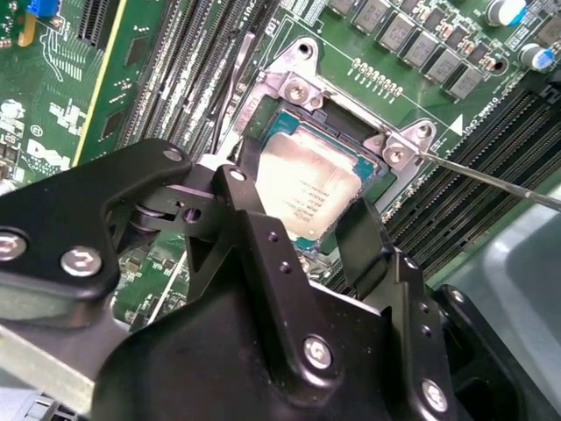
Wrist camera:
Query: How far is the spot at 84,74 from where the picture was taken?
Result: 0.137 m
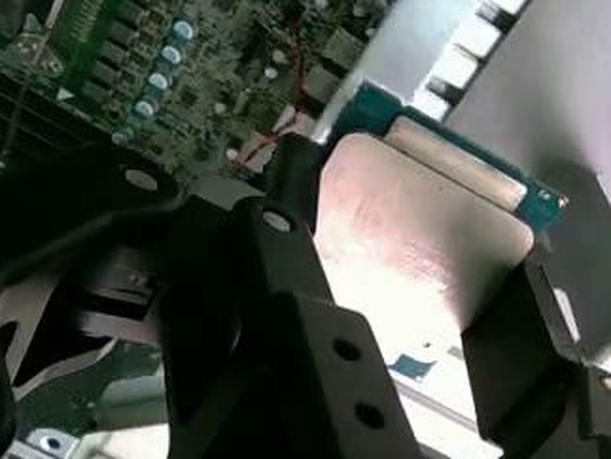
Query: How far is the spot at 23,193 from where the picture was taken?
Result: 0.099 m
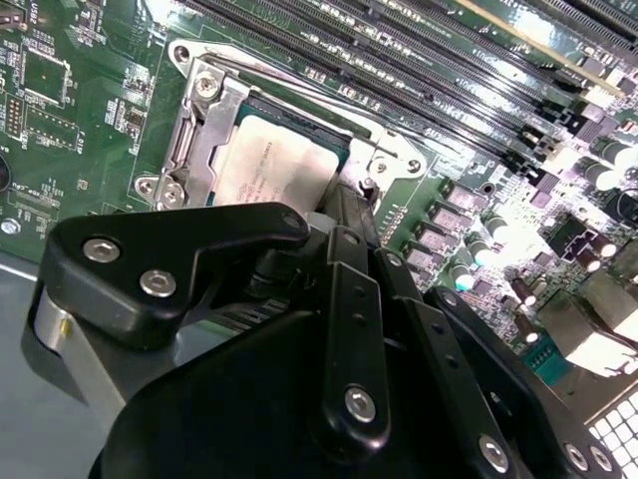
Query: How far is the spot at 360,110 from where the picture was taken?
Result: 0.145 m
